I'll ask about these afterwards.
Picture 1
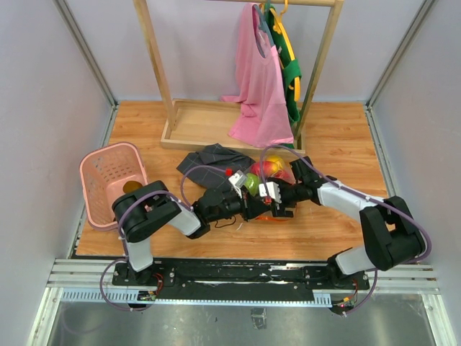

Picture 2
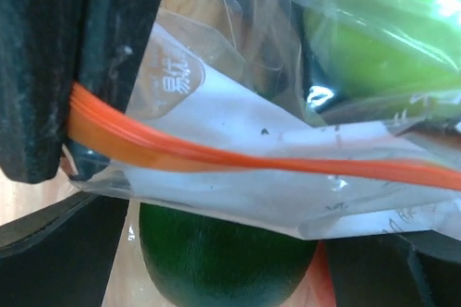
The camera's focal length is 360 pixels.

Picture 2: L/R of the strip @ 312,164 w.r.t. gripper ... right
